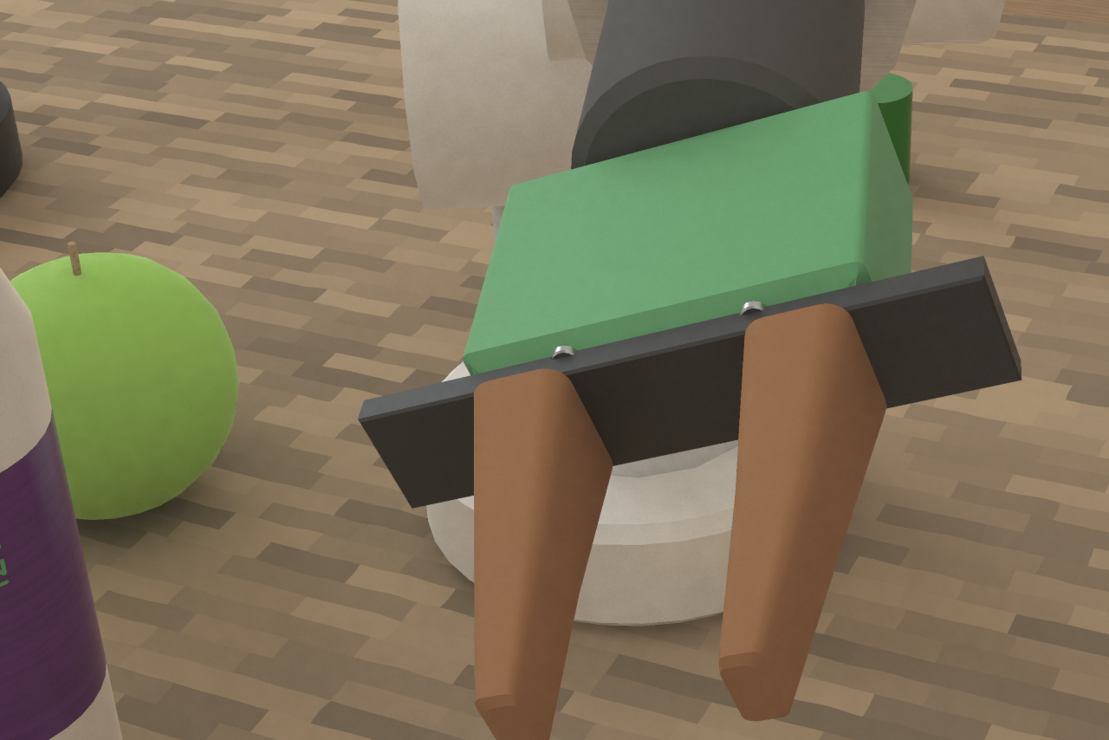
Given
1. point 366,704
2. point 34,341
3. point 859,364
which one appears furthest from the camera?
point 366,704

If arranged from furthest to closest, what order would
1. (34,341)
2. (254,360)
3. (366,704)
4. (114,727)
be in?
(254,360) → (366,704) → (114,727) → (34,341)

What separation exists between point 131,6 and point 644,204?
704 millimetres

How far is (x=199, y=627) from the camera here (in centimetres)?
59.8

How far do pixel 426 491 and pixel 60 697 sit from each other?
0.166m

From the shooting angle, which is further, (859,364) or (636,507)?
(636,507)

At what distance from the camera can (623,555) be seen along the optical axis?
57.1cm

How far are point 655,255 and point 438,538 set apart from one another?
10.54 inches

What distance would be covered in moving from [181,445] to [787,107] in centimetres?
28.8

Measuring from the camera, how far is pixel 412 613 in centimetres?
59.9

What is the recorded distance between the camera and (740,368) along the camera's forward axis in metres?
0.345

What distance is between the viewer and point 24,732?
19.44 inches

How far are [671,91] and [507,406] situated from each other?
0.246ft

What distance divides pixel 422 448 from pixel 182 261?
1.462 feet

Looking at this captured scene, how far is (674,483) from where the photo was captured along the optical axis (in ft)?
1.921

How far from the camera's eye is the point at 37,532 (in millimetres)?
477

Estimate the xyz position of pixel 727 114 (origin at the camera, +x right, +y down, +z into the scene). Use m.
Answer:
(0.032, -0.047, 0.387)

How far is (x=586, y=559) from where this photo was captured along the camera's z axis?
341 millimetres

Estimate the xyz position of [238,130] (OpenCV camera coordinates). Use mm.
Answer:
(-135, -102, 893)

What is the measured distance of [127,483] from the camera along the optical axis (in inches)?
24.21

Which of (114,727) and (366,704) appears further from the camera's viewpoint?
(366,704)

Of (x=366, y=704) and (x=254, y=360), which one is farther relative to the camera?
(x=254, y=360)

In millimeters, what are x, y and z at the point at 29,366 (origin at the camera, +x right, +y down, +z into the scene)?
(-117, -1, 466)
